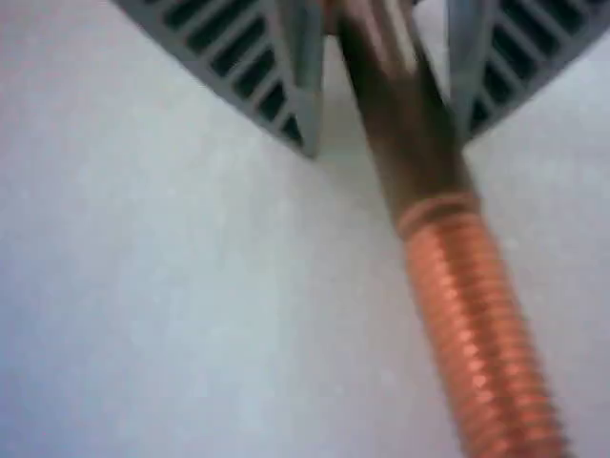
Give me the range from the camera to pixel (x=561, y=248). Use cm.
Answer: ~14 centimeters
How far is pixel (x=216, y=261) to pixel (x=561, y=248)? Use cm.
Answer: ~11 centimeters
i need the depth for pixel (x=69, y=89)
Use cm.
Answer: ~11 centimeters
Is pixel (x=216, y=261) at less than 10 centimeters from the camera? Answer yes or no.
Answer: no
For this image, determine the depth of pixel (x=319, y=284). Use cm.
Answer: ~15 centimeters
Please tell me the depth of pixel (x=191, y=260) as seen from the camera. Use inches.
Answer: ~6 inches
